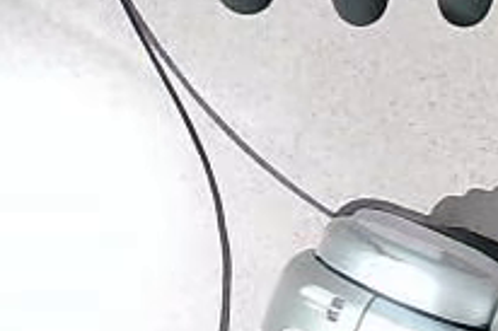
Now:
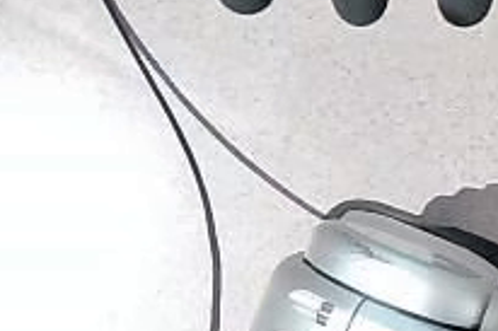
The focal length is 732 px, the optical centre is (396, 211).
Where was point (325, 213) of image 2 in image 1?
[334, 212]
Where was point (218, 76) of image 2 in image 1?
[231, 73]
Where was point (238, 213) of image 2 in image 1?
[248, 210]
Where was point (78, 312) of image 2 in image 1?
[88, 306]
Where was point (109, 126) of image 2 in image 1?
[122, 121]
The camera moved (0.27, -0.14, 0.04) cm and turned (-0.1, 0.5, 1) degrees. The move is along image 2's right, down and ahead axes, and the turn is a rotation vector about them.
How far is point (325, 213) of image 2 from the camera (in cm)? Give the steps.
Same point in image 1: (334, 212)
Lens distortion: small
Without the rotation = (334, 212) rotated by (0.1, -0.5, -1) degrees = (328, 212)
Parallax in x = 328 - 325 = 3 px, too small to triangulate
Depth ~ 59.2 cm
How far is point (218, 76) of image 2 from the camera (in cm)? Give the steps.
Same point in image 1: (231, 73)
Lens distortion: small
Without the rotation = (231, 73) rotated by (0.1, -0.5, -1) degrees = (222, 74)
Parallax in x = 222 - 218 = 4 px, too small to triangulate
Depth ~ 58.8 cm
